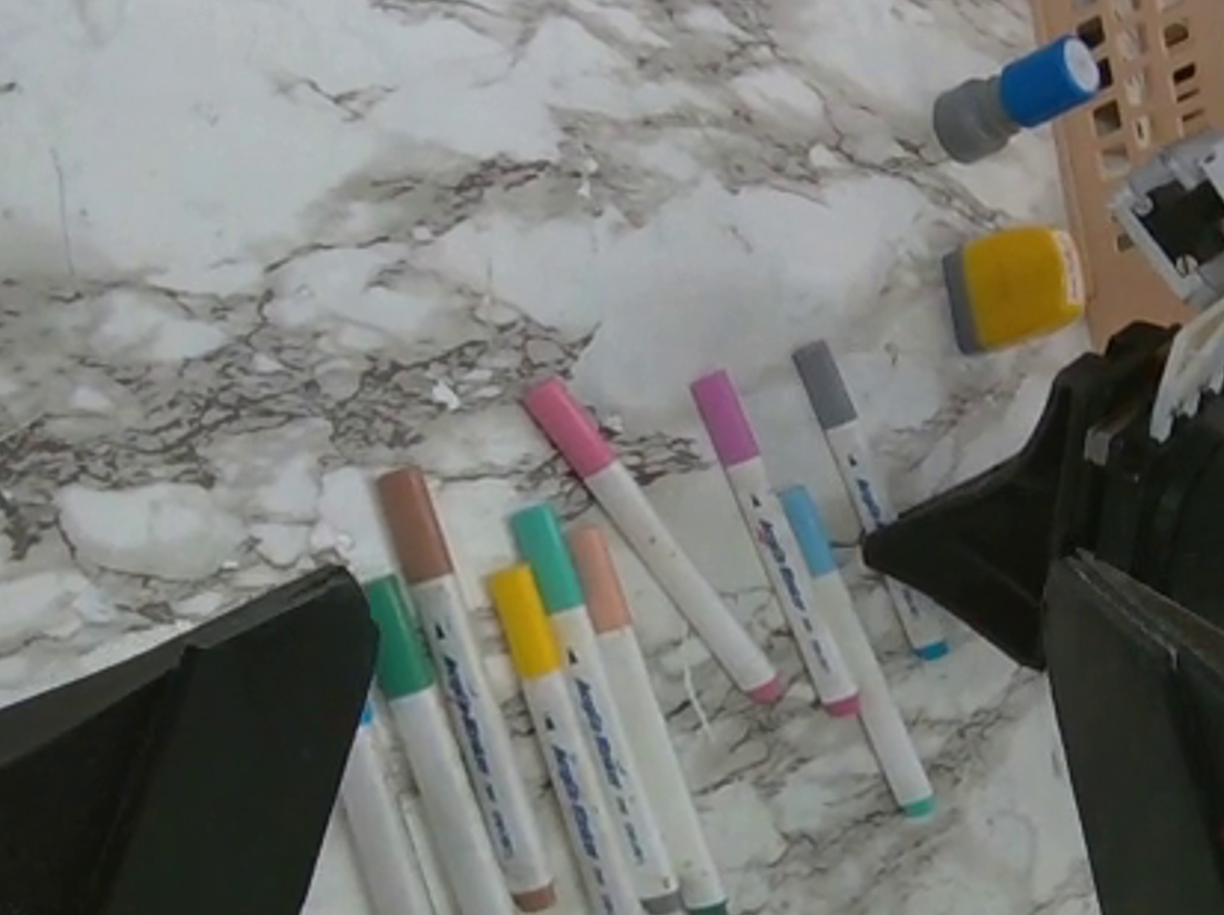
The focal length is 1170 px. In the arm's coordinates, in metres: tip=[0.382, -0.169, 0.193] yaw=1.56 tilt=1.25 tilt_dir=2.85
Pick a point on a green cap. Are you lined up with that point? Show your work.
Green cap: at (534, 525)
Going straight down, the gripper lands at: (264, 679)
Error right in the picture ≈ 0.067 m
Error up in the picture ≈ 0.046 m
Picture right, in the arm's axes = (cos(yaw), sin(yaw)) = (cos(1.56), sin(1.56)) = (0.011, 1.000)
Picture up, in the arm's axes = (-sin(yaw), cos(yaw)) = (-1.000, 0.011)
Move = error right × picture right + error up × picture up = 0.067 × (0.011, 1.000) + 0.046 × (-1.000, 0.011) = (-0.045, 0.068) m
Goal = tip + move = (0.382, -0.169) + (-0.045, 0.068) = (0.337, -0.101) m
Length of the move = √((-0.045)² + 0.068²) = 0.082 m
Lined up (within 0.02 m)? 0.082 ≥ 0.02, so no
